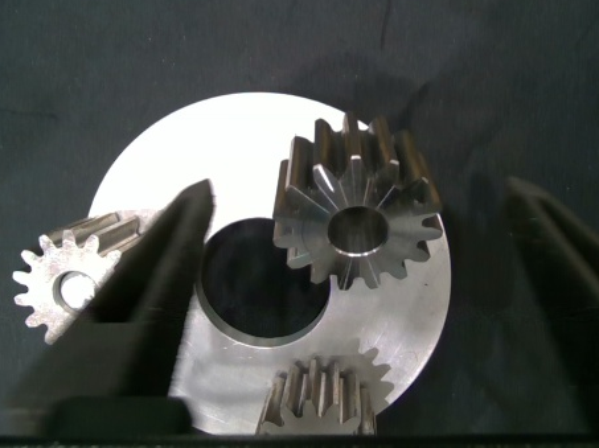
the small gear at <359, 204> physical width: 43 millimetres
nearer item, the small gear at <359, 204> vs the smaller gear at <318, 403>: the small gear
